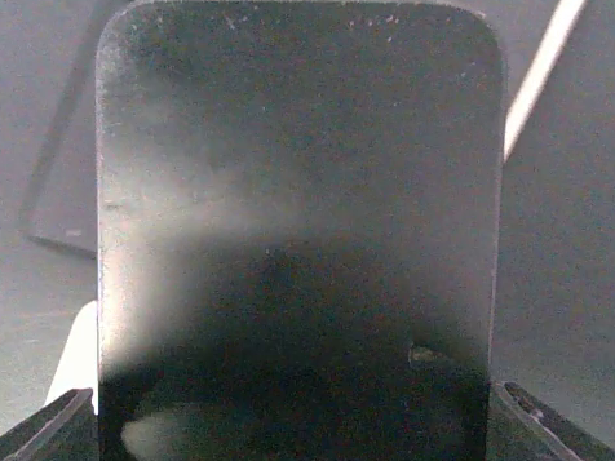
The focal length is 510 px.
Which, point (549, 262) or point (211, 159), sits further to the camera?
point (549, 262)

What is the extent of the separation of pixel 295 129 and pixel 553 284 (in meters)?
0.144

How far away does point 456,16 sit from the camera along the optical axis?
8.7cm

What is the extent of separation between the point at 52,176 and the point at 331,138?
187mm

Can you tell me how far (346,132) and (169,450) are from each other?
0.065m

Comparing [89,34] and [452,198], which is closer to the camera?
[452,198]

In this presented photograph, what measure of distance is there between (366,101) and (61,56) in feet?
0.753

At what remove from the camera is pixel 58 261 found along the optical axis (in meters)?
0.232

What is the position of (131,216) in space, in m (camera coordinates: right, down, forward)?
(-0.031, -0.003, 0.088)

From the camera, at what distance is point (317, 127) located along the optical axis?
87 millimetres

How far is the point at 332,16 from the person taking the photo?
0.085 metres

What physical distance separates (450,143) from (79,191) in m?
0.187

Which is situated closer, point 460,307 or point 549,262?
point 460,307

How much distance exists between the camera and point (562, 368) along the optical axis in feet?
0.605

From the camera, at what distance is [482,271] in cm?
9.0

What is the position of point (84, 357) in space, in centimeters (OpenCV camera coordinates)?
(-9.7, 5.5, 21.3)

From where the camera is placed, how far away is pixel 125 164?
8.7 centimetres

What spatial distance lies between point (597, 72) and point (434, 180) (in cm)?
15.6

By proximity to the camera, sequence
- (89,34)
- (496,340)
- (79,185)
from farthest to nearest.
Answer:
(89,34) > (79,185) > (496,340)

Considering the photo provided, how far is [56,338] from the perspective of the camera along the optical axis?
224mm

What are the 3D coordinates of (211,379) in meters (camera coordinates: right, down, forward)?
(-0.017, 0.026, 0.089)

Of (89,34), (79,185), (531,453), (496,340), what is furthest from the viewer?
(89,34)

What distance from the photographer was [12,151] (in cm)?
25.0
